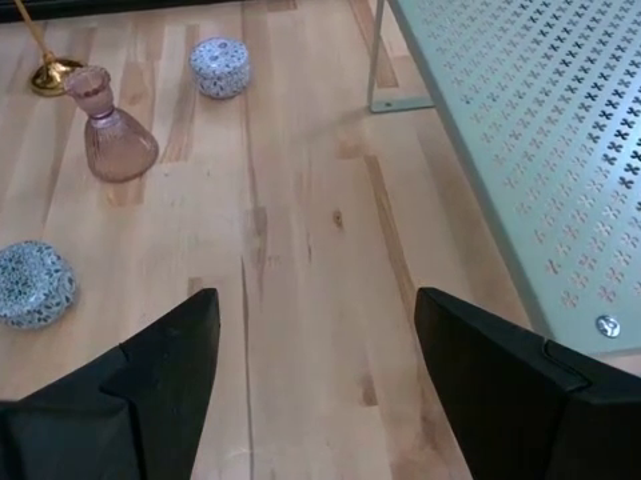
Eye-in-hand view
Work out how far the point at (x=235, y=318) is from the camera's viewpoint. -> Maybe 0.325 m.
For the log: distance between the point at (x=35, y=359) and the point at (x=383, y=134)? -> That's roughly 0.358 m.
How far off is the point at (x=550, y=423) from whoever took this picture? -> Somewhere near 0.064 m.
How far is the point at (x=250, y=242) away from the point at (x=235, y=318)? -> 0.069 m
Would you say the point at (x=250, y=242) lies more than 0.16 m from where the camera is? Return a boolean. -> true
Tell me if the point at (x=35, y=359) is nearer to the camera than 0.6 m. Return a boolean. -> true
Does the camera see the point at (x=107, y=359) at a greater distance than the point at (x=74, y=312)? Return a boolean. -> false
Please tell me the depth of the point at (x=383, y=134) as seen from the camera. -> Looks like 0.433 m.
